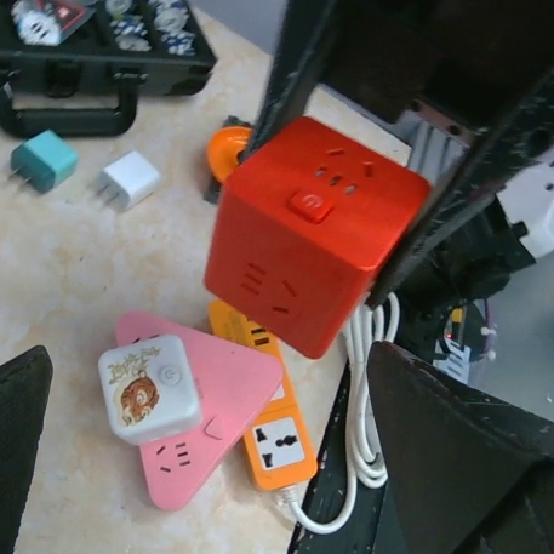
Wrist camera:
Rejecting the object shown higher in the frame, which of the white charger seen at (152, 399) or the red cube socket seen at (319, 205) would be chosen? Answer: The white charger.
In the picture, if the small white plug seen at (130, 178) slid a little to the right, would the sideways gap between the small white plug seen at (130, 178) and the red cube socket seen at (319, 205) widen? Answer: No.
Suppose a toss meant for the white charger seen at (152, 399) hit the red cube socket seen at (319, 205) instead. Did it go wide to the right or left of the target, as seen by the camera? Answer: Right.
For which would a laser rangefinder at the camera measure a shorter light flight time: the white charger seen at (152, 399) or the red cube socket seen at (319, 205)? Answer: The red cube socket.
A scan reads the image's pixels row by row starting from the top. Which does it reach first, the red cube socket seen at (319, 205) or the white charger seen at (152, 399)? Answer: The red cube socket.
